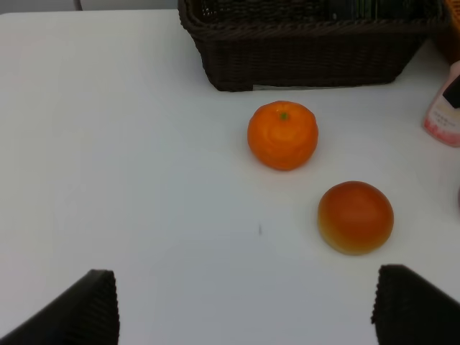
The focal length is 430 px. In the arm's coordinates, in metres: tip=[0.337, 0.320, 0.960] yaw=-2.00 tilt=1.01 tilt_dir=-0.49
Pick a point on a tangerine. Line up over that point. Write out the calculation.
Tangerine: at (283, 134)
Spot straight below the gripper: below the picture
Gap right in the picture ≈ 0.064 m
Gap up in the picture ≈ 0.220 m
Picture right, in the arm's axes = (cos(yaw), sin(yaw)) = (cos(-2.00), sin(-2.00)) = (-0.416, -0.909)
Picture up, in the arm's axes = (-sin(yaw), cos(yaw)) = (0.909, -0.416)
Move = gap right × picture right + gap up × picture up = 0.064 × (-0.416, -0.909) + 0.220 × (0.909, -0.416) = (0.173, -0.150) m
Goal = tip + move = (0.337, 0.320) + (0.173, -0.150) = (0.510, 0.170) m
Distance to move = √(0.173² + (-0.150)²) = 0.229 m
Lined up before the move (within 0.02 m)? 0.229 ≥ 0.02, so no
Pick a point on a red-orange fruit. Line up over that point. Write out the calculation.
Red-orange fruit: at (356, 218)
Spot straight below the gripper: below the picture
Gap right in the picture ≈ 0.116 m
Gap up in the picture ≈ 0.127 m
Picture right, in the arm's axes = (cos(yaw), sin(yaw)) = (cos(-2.00), sin(-2.00)) = (-0.416, -0.909)
Picture up, in the arm's axes = (-sin(yaw), cos(yaw)) = (0.909, -0.416)
Move = gap right × picture right + gap up × picture up = 0.116 × (-0.416, -0.909) + 0.127 × (0.909, -0.416) = (0.067, -0.158) m
Goal = tip + move = (0.337, 0.320) + (0.067, -0.158) = (0.404, 0.162) m
Distance to move = √(0.067² + (-0.158)²) = 0.172 m
Lined up before the move (within 0.02 m)? 0.172 ≥ 0.02, so no
